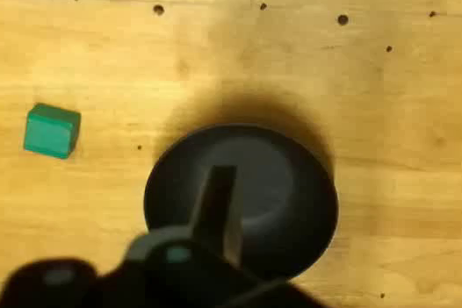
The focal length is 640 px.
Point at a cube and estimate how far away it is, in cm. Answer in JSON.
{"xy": [51, 130], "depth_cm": 47.4}
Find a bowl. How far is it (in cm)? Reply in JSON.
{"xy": [299, 211], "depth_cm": 50.9}
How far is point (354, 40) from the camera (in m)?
0.463
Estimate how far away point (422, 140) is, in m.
0.500
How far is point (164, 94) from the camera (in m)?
0.479
